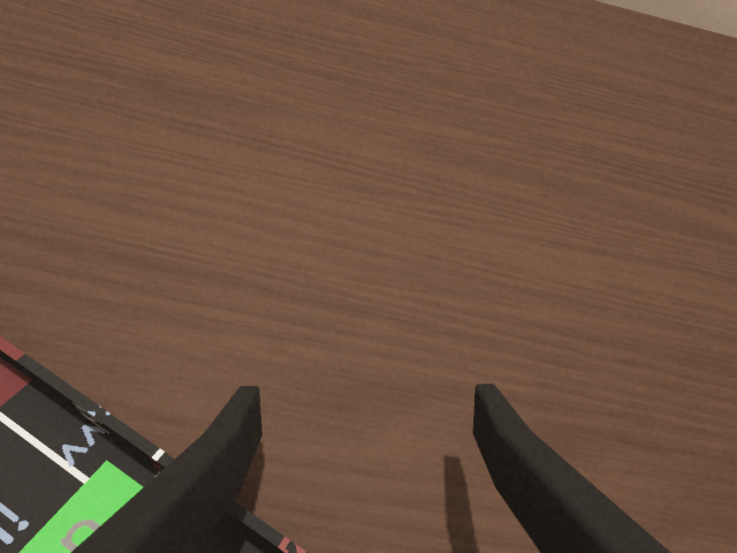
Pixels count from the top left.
farther object (the spot at pixel <157, 441> | the spot at pixel <686, 267>) ... spot at pixel <686, 267>
viewer distance to the spot at pixel <652, 184> (mm) ... 252
the spot at pixel <415, 444> z-depth (mm) ... 138
